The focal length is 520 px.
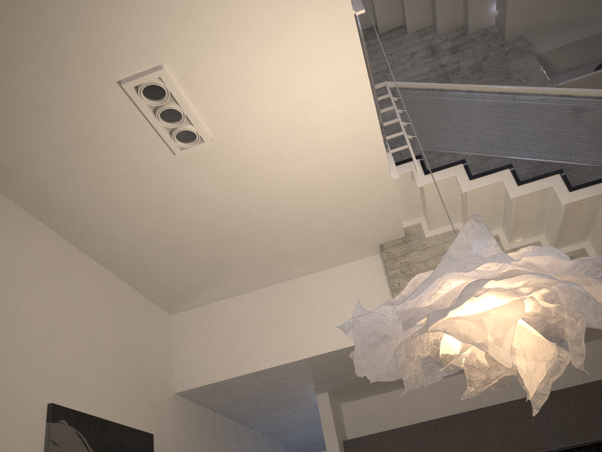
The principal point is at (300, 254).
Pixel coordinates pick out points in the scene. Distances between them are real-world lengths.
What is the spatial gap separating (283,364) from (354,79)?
105 inches

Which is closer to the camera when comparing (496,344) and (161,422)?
(496,344)

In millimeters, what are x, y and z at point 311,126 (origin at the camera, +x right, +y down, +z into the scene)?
(71, -835, 3402)

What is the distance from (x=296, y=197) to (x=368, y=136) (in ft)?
2.52

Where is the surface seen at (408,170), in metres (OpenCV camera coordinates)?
(0.85, -0.67, 4.12)

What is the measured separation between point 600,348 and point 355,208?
3.56m

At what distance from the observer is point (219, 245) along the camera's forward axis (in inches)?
174

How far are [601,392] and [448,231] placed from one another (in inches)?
95.7

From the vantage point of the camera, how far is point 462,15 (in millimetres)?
5688

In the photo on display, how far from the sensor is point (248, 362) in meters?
4.88

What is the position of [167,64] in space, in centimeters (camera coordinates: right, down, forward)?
(-72, -103, 282)

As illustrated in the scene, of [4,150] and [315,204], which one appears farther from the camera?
[315,204]

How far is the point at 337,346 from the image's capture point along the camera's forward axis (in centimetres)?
470

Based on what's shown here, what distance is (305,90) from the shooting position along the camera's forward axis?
10.3 feet

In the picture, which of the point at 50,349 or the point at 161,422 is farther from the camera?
the point at 161,422

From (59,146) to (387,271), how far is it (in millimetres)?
2977

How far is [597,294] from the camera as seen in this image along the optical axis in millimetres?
1586

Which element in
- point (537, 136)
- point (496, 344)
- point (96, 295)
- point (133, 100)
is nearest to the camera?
point (496, 344)

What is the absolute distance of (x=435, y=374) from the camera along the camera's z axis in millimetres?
2316

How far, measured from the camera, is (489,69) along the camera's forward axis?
541cm

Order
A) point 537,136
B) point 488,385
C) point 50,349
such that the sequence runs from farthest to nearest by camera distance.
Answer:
1. point 537,136
2. point 50,349
3. point 488,385

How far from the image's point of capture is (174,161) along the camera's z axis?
3.46 metres

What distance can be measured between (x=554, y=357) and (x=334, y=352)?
309cm
